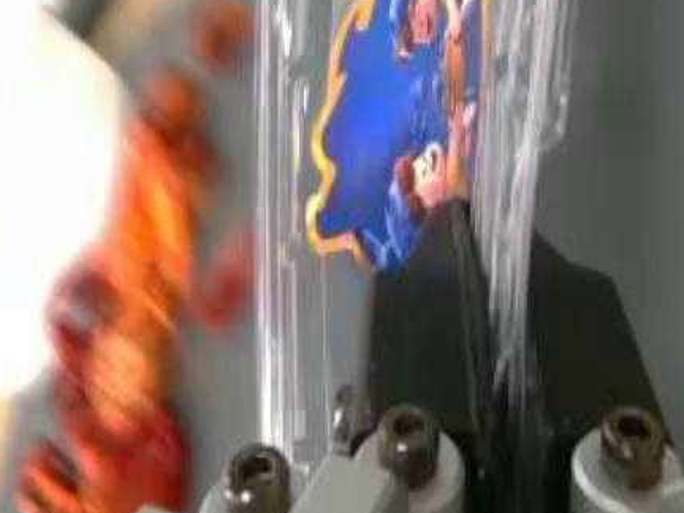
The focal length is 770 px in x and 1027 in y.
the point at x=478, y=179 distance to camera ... 129 mm
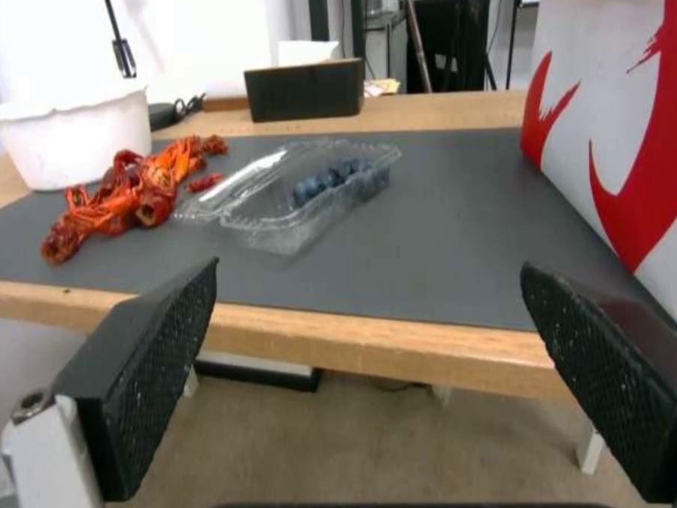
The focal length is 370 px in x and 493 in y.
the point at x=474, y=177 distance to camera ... 434 mm
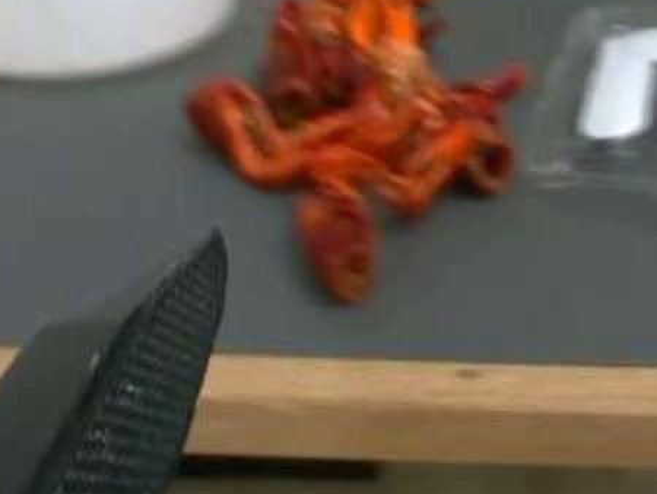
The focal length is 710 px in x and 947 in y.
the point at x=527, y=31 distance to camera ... 492 mm
